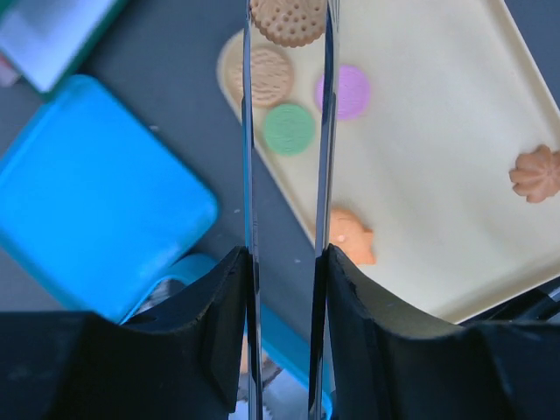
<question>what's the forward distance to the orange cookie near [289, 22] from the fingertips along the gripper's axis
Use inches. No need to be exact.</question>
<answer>In the pointing direction, the distance still to close between the jaws and the orange cookie near [289, 22] is 4 inches.</answer>
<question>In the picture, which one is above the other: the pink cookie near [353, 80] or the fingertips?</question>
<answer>The pink cookie near [353, 80] appears above the fingertips in the picture.</answer>
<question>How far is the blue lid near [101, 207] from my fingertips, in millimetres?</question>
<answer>The blue lid near [101, 207] lies roughly 250 millimetres from the fingertips.</answer>
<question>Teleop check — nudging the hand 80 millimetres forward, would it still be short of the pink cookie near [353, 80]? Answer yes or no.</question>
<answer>Yes.</answer>
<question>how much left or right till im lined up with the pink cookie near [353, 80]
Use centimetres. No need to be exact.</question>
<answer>The off-center distance of the pink cookie near [353, 80] from the gripper centerline is 5 centimetres right.</answer>
